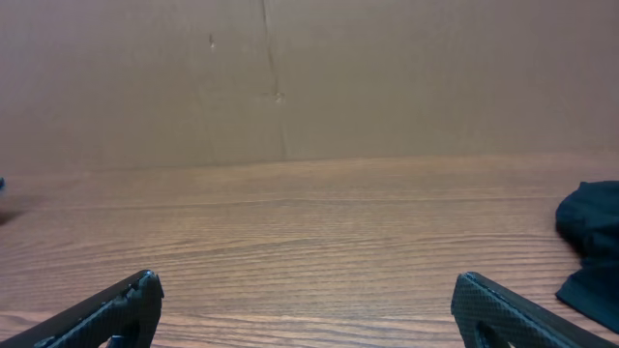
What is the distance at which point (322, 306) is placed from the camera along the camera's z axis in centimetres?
31.3

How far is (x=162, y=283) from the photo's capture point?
1.183 feet

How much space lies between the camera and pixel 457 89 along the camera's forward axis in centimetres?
55.4

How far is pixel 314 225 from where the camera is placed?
436 millimetres

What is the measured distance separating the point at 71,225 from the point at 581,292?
661mm

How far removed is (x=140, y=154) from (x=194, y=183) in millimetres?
173

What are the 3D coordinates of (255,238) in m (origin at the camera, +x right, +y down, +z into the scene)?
(-0.069, 0.088, 0.423)

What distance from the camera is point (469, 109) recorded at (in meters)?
0.57

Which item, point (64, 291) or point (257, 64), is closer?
point (64, 291)

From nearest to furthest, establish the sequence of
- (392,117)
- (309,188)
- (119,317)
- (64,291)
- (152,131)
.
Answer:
(119,317) < (64,291) < (309,188) < (392,117) < (152,131)

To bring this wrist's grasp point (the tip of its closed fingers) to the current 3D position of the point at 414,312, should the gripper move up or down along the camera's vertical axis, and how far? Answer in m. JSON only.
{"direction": "down", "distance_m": 0.098}

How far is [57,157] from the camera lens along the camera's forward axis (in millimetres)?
686

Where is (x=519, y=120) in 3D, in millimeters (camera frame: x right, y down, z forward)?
(390, -96, 570)

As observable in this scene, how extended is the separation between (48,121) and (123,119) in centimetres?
16.6

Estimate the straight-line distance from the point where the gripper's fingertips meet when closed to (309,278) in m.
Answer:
0.27

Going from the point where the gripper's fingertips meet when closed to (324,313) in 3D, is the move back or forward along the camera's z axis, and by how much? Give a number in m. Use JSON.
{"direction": "forward", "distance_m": 0.209}

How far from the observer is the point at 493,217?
1.361 feet

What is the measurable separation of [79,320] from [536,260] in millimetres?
411

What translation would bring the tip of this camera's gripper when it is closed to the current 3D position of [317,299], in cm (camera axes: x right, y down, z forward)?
(1.1, 9.5, 22.7)

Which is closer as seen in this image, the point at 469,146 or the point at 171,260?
the point at 171,260

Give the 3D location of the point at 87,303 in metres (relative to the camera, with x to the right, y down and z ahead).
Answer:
(-0.049, 0.029, 0.070)

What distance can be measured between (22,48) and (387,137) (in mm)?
702

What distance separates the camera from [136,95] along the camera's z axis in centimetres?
60.4

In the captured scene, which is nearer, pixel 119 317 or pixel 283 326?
pixel 119 317

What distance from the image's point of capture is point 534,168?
0.52 m

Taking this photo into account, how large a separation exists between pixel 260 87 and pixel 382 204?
1.005ft

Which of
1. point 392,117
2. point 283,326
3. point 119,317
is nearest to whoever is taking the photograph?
point 119,317
